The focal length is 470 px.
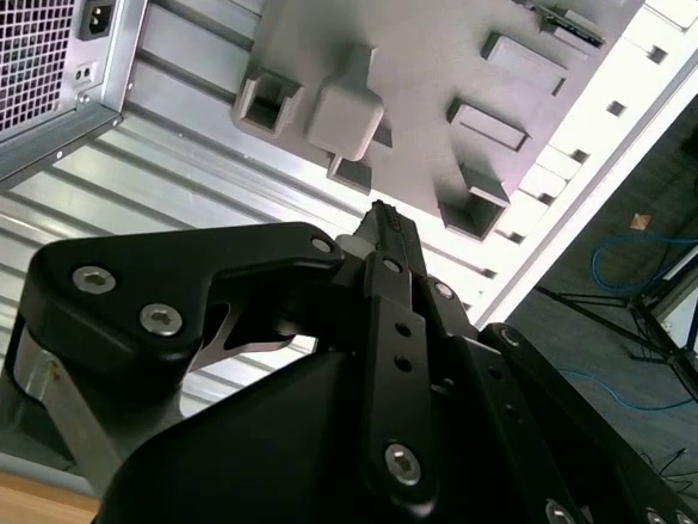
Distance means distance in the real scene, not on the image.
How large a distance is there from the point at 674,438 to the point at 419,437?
7.141 feet

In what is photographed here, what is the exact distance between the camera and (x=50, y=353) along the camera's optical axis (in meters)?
0.076

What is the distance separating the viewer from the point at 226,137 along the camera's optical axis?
1.177 feet

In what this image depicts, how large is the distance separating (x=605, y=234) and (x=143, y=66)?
1.295m

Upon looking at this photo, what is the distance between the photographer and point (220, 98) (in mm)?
344

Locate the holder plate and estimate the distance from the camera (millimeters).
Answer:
(449,51), 313 millimeters

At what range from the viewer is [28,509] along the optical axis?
2.760 ft

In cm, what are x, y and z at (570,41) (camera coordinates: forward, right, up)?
(28.5, 13.5, 13.5)

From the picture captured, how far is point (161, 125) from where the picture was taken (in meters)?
0.356

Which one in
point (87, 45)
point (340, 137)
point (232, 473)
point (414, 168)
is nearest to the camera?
point (232, 473)

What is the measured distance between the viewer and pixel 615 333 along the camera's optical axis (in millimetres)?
1487

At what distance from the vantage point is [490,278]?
41.6 centimetres

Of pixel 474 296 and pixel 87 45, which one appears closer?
pixel 87 45

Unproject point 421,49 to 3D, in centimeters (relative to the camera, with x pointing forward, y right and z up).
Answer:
(31.3, 4.8, 14.1)

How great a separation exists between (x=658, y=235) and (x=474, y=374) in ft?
4.821

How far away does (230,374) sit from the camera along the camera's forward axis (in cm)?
49.0

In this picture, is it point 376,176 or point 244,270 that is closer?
point 244,270

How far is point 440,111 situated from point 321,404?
0.295 metres
